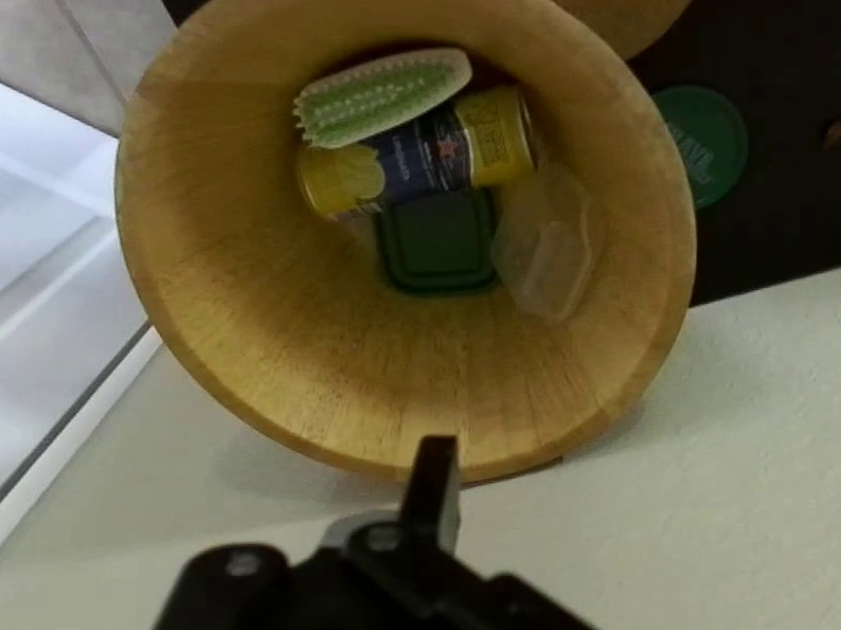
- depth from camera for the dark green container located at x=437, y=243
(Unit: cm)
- ~55.5 cm
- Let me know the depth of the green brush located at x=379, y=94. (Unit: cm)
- ~44.1 cm
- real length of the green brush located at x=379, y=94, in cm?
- ~10.7 cm
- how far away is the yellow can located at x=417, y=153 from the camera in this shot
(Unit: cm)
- ~46.8 cm
